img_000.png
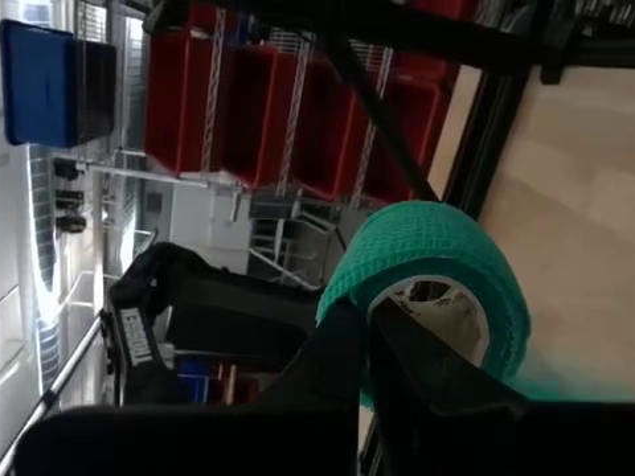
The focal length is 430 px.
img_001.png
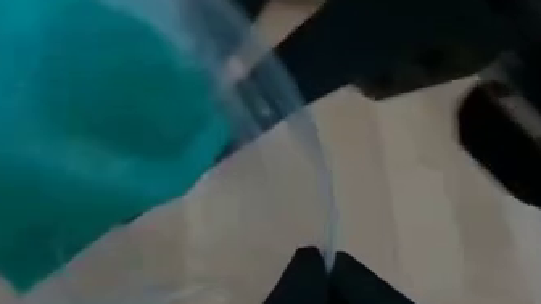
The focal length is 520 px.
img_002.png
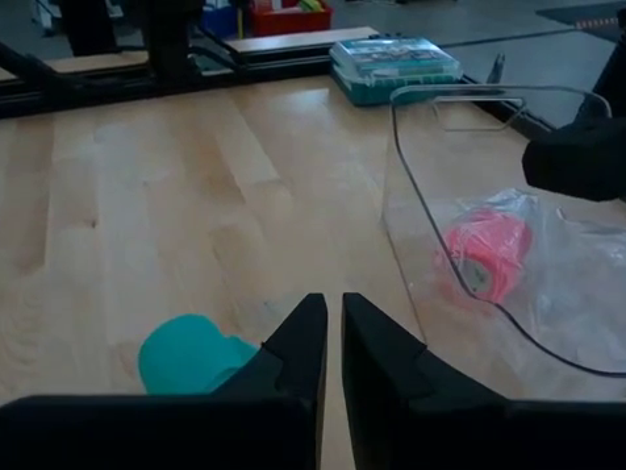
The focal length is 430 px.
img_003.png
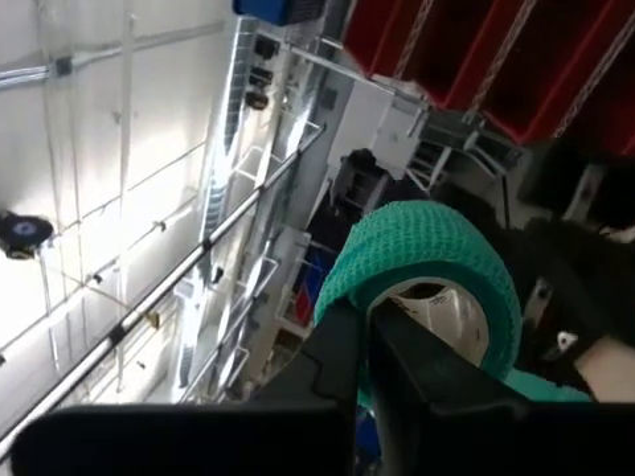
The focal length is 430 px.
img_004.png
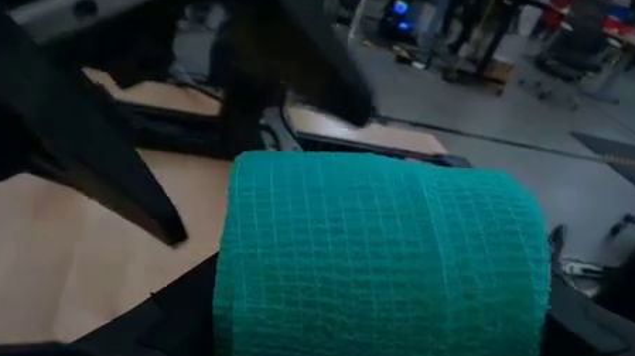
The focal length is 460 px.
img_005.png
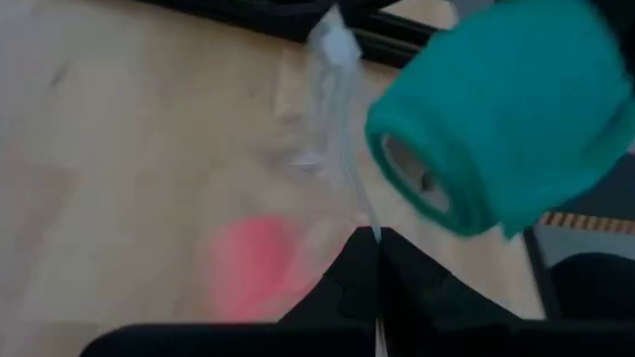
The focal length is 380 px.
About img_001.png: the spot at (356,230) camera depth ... 0.3m
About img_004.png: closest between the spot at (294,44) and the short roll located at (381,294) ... the short roll located at (381,294)
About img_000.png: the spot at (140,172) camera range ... 1.9m
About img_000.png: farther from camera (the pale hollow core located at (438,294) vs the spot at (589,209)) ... the spot at (589,209)
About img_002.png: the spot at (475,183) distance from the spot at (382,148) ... 0.1m
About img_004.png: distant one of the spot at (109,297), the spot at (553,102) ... the spot at (553,102)
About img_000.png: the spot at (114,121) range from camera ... 2.1m
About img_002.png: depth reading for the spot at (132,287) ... 0.3m
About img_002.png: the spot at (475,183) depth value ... 0.4m
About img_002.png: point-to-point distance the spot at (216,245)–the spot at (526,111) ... 0.4m
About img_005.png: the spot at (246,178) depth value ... 0.3m
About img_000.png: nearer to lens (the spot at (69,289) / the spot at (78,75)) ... the spot at (78,75)
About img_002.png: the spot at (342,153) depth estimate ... 0.5m
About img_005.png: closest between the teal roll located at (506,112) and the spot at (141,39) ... the teal roll located at (506,112)
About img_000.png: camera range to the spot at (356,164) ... 1.9m
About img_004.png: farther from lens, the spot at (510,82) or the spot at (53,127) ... the spot at (510,82)
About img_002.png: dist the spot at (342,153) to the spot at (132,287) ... 0.3m
